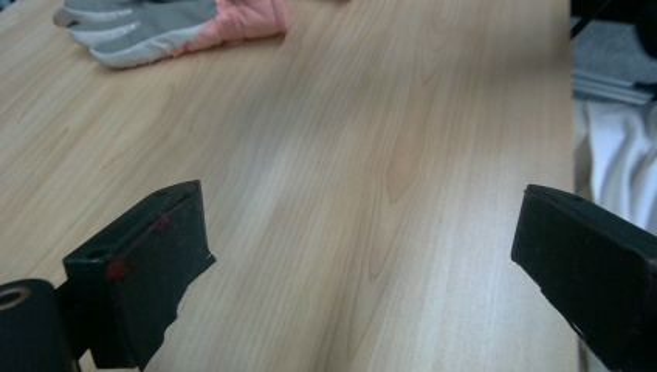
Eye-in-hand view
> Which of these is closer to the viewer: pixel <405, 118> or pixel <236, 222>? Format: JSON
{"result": "pixel <236, 222>"}
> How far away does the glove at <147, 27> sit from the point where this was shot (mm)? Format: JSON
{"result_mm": 312}
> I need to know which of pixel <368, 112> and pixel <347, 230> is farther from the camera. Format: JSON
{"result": "pixel <368, 112>"}
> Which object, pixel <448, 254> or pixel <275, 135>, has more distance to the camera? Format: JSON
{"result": "pixel <275, 135>"}
